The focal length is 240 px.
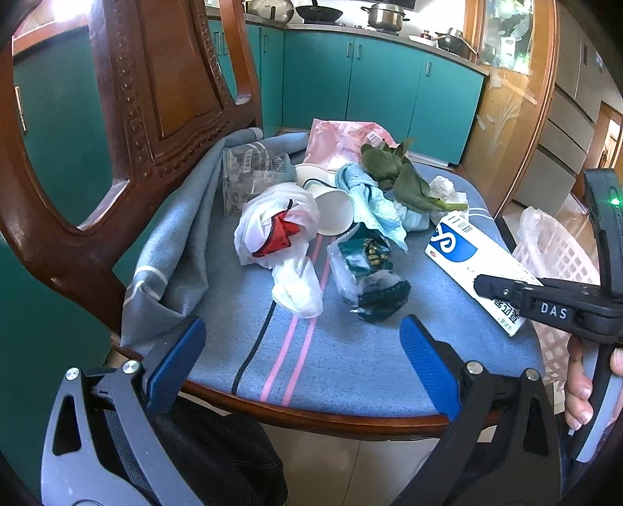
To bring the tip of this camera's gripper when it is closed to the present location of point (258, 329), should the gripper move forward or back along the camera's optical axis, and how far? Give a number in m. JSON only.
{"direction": "forward", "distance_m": 0.043}

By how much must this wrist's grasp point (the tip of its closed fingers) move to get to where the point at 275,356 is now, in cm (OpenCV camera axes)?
(-1.8, 3.9, 2.6)

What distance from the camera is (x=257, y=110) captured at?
1.166ft

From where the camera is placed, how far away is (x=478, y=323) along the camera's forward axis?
0.169 m

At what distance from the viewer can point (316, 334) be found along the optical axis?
0.563 ft

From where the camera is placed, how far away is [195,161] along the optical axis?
224 millimetres

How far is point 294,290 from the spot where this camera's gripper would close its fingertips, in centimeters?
2.7

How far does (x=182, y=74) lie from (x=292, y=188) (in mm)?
178

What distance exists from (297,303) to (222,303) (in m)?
0.073

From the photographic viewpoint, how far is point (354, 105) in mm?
1277

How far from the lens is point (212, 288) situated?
0.195 metres

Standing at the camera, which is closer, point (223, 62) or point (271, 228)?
point (271, 228)

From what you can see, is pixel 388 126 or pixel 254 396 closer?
pixel 254 396

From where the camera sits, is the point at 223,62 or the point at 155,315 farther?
the point at 223,62

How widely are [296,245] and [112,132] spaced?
179mm

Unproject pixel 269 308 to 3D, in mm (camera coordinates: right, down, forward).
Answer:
(-26, 46, 187)

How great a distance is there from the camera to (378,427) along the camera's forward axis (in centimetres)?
13.1

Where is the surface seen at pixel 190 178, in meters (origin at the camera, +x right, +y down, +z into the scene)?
(-0.101, -0.066, 0.196)

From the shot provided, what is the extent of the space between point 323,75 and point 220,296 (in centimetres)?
149.3

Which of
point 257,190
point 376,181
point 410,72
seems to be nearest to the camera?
point 376,181

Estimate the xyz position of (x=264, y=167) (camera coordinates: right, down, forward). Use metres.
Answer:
(-0.042, -0.094, 0.256)

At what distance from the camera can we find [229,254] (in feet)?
0.733

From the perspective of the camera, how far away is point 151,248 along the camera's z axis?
0.142 metres

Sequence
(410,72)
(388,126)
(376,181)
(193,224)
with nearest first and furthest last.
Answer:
(193,224), (376,181), (410,72), (388,126)

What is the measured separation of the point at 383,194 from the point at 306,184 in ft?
0.257

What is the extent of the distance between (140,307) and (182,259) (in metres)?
0.060

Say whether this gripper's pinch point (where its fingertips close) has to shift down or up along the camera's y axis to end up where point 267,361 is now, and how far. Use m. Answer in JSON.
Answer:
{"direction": "down", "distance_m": 0.042}
